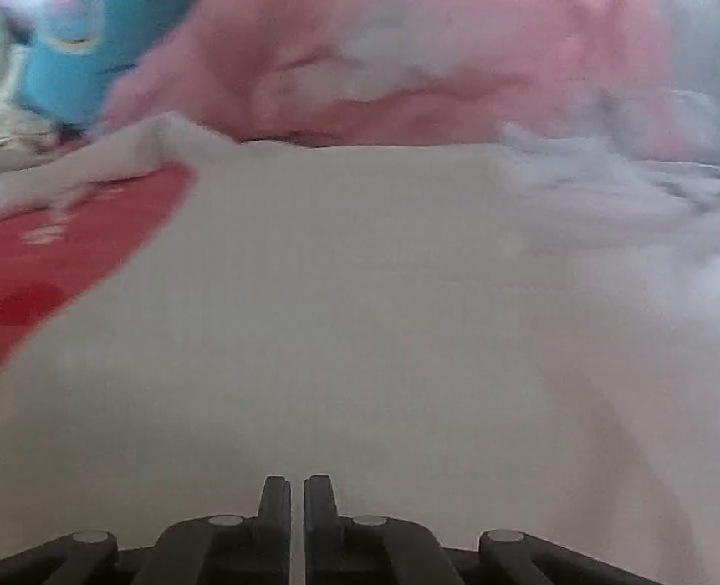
<question>the point at (287, 57) further from lens than the point at (569, 265)
[A] No
[B] Yes</question>
<answer>[B] Yes</answer>
<question>the point at (396, 211) further from lens than the point at (497, 446)
[A] No
[B] Yes</question>
<answer>[B] Yes</answer>
<question>what is distance of the point at (170, 102) to the camera
[A] 0.551 metres
[B] 0.275 metres
[C] 0.138 metres</question>
<answer>[A] 0.551 metres</answer>
<question>How far into the scene is the point at (394, 27), counting from the camera?
[A] 0.267 metres
[B] 0.498 metres
[C] 0.076 metres
[D] 0.143 metres</question>
<answer>[B] 0.498 metres</answer>
<question>Looking at this photo, what's the depth of the point at (292, 147)?
[A] 1.155 metres
[B] 0.752 metres
[C] 0.318 metres
[D] 0.489 metres</question>
<answer>[D] 0.489 metres</answer>
